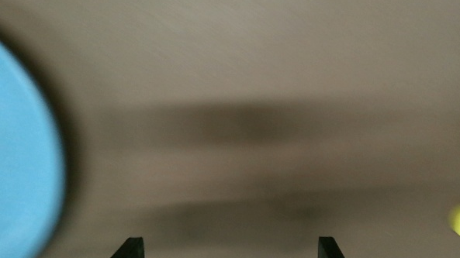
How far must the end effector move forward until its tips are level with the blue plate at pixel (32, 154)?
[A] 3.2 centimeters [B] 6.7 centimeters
[A] 3.2 centimeters
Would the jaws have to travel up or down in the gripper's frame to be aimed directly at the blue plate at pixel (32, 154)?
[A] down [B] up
[B] up
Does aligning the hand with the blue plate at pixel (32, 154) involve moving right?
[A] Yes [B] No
[B] No
